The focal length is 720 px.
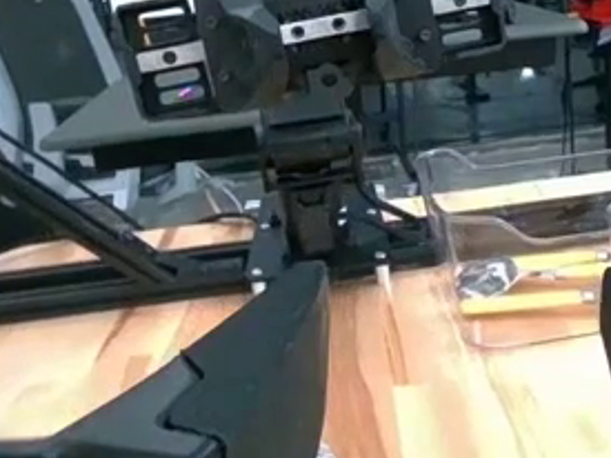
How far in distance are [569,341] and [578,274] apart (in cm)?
7.2

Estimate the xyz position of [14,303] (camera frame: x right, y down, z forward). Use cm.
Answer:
(-24.6, 6.2, 66.8)

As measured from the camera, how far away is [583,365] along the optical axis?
0.467 m

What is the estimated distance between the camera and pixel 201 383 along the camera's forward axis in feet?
0.231

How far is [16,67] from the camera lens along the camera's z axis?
7.561 ft

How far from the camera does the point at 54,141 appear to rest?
3.451 feet

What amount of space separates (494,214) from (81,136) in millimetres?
617

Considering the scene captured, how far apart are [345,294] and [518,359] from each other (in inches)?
6.85

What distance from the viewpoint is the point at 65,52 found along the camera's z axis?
2.155m

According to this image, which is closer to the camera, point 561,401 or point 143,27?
point 143,27

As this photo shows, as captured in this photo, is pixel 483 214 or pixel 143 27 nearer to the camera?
pixel 143 27

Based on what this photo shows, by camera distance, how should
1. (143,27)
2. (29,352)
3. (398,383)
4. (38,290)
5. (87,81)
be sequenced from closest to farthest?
(143,27) < (398,383) < (29,352) < (38,290) < (87,81)

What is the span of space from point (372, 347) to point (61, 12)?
181.7cm

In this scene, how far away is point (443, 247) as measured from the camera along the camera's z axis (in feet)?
2.011

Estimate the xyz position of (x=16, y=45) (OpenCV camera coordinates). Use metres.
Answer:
(-0.847, -0.550, 2.239)

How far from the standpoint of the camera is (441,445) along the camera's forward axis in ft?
1.394

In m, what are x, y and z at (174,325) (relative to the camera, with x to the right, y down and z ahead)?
(-0.103, 0.077, 0.617)

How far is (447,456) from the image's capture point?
1.358 feet

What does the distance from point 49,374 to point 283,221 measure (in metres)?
0.248

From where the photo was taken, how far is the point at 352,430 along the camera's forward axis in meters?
0.453

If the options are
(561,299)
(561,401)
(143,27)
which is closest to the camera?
(143,27)

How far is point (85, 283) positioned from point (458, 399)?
36.8 centimetres

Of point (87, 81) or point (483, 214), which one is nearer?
point (483, 214)
